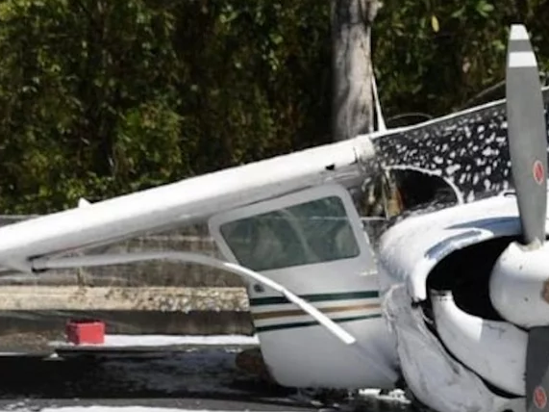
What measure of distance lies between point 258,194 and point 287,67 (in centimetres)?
947

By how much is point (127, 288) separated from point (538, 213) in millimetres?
7504

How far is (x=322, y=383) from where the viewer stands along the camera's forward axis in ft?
31.2

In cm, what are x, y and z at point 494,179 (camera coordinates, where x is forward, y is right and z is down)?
(789, 124, -15)

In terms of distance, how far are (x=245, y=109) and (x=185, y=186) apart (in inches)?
363

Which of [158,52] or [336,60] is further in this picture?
[158,52]

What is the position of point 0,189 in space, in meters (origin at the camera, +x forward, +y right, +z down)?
(18.26, -3.45, -0.21)

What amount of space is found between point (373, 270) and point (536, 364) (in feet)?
8.07

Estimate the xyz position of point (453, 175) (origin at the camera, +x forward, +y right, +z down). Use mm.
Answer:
(8125, 1032, -176)

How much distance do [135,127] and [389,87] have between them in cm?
321

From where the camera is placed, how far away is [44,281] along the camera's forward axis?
1360 centimetres

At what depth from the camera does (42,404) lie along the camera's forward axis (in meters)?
9.73

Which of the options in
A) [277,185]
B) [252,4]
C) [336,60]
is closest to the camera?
[277,185]

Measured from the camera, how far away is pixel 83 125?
18.5 meters

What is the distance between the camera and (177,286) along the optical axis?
13727mm

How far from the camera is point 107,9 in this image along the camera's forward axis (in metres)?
17.7

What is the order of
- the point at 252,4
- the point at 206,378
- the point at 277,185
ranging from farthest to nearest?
the point at 252,4 > the point at 206,378 > the point at 277,185

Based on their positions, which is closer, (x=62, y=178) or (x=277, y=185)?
(x=277, y=185)

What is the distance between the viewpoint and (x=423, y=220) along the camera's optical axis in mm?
7797

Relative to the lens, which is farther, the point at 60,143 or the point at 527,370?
the point at 60,143

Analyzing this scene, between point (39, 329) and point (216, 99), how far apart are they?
5816mm

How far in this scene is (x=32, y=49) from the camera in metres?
18.0

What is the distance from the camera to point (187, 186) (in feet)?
29.8
